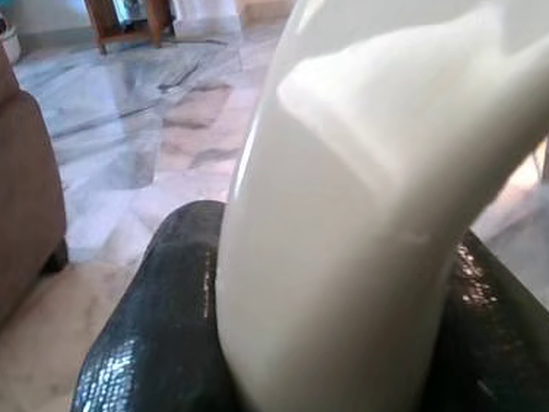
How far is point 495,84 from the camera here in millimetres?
71

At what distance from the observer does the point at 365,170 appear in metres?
0.079

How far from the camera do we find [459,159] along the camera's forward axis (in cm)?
7.3

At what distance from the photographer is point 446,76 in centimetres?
7.5

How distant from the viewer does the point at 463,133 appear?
0.073 metres

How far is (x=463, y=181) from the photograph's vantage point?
75 mm

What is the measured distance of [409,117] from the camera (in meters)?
0.077

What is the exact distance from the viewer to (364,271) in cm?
8.1
